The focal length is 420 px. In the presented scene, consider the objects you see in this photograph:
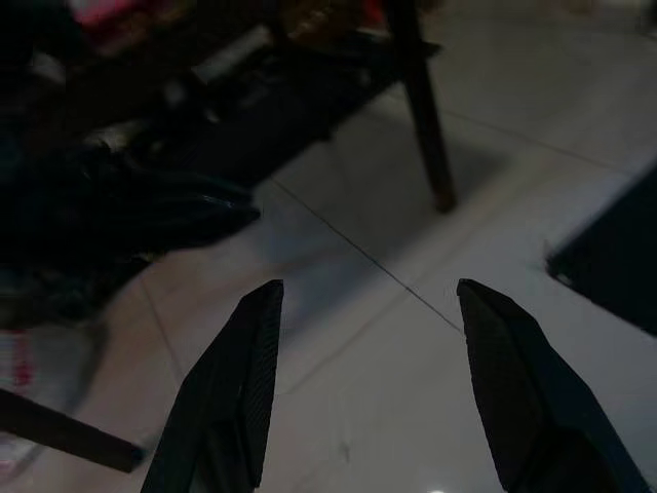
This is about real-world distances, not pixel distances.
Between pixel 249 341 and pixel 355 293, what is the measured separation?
0.881 metres

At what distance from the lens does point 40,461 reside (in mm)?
971

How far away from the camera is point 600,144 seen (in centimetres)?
95.3

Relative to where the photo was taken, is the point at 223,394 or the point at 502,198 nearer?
the point at 223,394

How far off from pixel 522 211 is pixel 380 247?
326 millimetres

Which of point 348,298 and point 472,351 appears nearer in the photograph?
point 472,351

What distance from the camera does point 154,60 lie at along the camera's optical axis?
0.506 m

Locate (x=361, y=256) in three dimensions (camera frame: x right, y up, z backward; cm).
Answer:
(7.9, -3.4, -101.9)

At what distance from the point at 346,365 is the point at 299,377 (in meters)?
0.105

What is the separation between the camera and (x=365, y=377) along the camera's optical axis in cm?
82.4

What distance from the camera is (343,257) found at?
104.1 cm

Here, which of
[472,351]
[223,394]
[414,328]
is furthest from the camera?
[414,328]

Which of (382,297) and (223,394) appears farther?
(382,297)

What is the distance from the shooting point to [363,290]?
37.48 inches

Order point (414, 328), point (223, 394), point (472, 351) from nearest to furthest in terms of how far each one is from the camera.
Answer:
1. point (223, 394)
2. point (472, 351)
3. point (414, 328)

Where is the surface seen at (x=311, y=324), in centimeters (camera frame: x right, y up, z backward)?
(-4.1, -18.6, -94.9)

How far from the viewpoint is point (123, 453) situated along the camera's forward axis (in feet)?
2.852

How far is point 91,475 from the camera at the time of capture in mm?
914

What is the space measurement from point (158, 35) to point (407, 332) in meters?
0.664

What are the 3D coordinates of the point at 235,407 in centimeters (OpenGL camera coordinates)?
(-1.5, -2.7, -6.9)

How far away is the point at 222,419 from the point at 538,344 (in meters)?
0.060

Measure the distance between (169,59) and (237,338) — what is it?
20.81 inches

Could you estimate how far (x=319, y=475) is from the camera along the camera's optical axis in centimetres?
73.9
